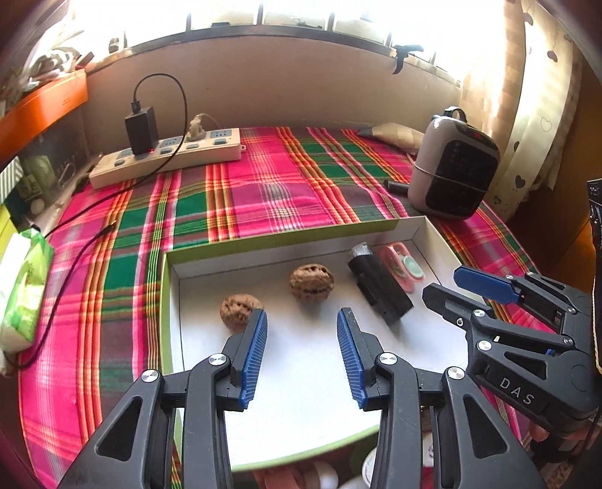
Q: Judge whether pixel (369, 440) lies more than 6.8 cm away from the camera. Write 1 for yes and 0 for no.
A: 1
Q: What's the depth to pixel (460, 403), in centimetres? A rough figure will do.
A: 5 cm
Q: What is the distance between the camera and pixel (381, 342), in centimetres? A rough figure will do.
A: 16 cm
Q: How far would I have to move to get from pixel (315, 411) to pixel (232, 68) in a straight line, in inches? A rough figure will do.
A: 20 in
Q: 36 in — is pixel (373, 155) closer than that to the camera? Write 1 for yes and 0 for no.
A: 1
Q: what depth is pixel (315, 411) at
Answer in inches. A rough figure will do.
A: 5 in
